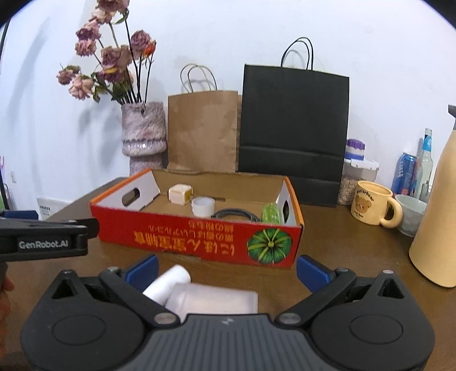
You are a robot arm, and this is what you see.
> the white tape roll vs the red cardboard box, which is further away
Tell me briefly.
The white tape roll is deeper.
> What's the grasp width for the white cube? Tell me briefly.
About 5.8 centimetres, judging by the image.
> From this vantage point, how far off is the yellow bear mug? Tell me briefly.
I'd say 38.7 centimetres.
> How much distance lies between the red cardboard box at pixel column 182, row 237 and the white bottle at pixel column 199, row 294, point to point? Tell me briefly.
approx 11.1 centimetres
